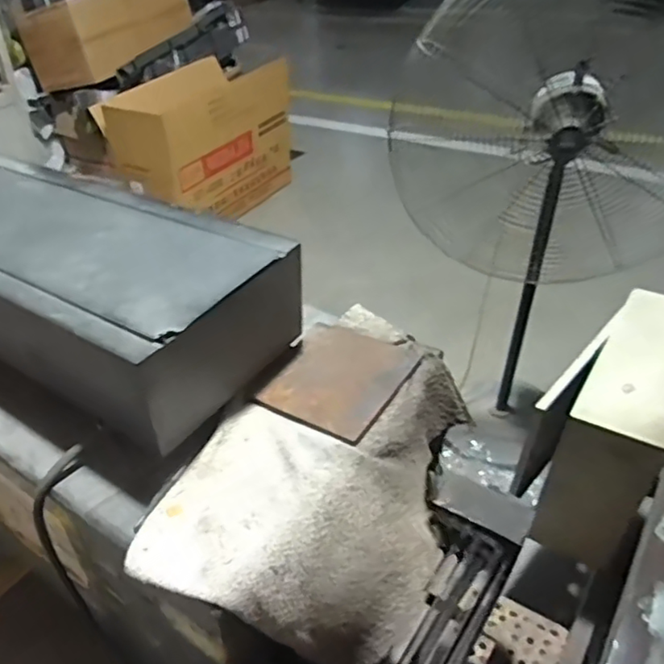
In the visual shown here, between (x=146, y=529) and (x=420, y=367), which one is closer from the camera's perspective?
(x=146, y=529)

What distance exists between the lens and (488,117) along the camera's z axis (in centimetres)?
161.0

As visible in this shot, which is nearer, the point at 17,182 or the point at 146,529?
the point at 146,529

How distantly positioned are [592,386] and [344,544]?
816 millimetres

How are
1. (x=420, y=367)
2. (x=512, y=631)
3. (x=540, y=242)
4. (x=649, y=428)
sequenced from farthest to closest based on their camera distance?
1. (x=540, y=242)
2. (x=512, y=631)
3. (x=649, y=428)
4. (x=420, y=367)

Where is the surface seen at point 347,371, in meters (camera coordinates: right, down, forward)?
(0.019, 0.062, 0.897)

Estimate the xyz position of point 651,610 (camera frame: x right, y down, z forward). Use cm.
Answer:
(44.1, 39.4, 87.4)

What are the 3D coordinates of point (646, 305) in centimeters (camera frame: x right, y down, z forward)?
(69.3, -5.0, 147.8)

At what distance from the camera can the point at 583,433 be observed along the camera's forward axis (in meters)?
1.242

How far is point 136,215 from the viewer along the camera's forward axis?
3.021 ft

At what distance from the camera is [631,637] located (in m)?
0.843

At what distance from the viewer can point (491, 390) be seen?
2.194 meters

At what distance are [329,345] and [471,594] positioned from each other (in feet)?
1.665

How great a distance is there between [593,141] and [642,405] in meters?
0.625

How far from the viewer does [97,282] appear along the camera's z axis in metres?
0.771

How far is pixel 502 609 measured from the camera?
4.862 feet

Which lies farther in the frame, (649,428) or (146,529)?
(649,428)

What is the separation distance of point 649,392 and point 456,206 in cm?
70.5

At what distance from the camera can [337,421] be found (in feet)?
2.679

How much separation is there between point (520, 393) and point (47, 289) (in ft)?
6.429

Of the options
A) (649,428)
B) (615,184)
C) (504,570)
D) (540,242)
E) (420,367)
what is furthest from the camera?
(540,242)

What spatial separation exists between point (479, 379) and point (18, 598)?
1647 mm

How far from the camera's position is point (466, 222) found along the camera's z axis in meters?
1.751
